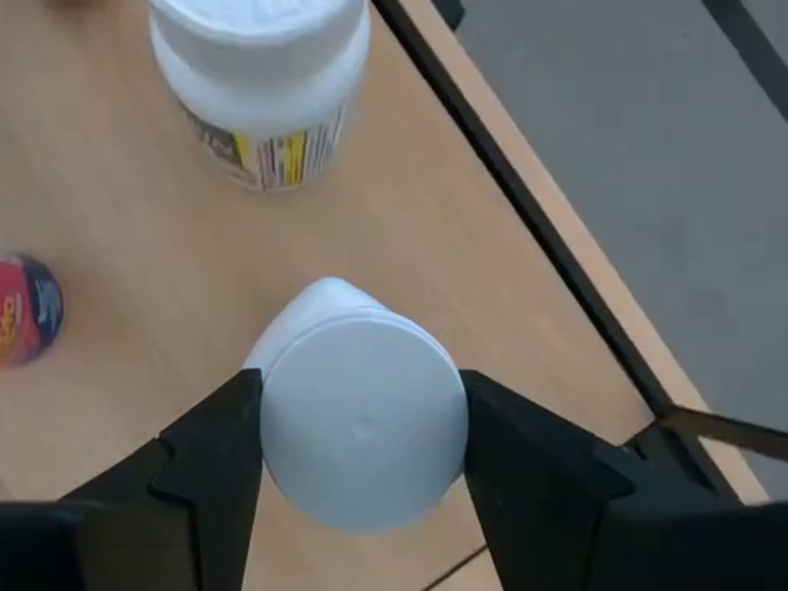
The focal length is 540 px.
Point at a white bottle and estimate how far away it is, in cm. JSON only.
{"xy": [261, 58], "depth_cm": 9.5}
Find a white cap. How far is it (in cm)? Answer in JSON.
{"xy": [363, 403], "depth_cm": 9.5}
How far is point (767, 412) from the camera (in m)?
1.147
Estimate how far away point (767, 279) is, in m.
1.153
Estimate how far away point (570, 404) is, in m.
0.188
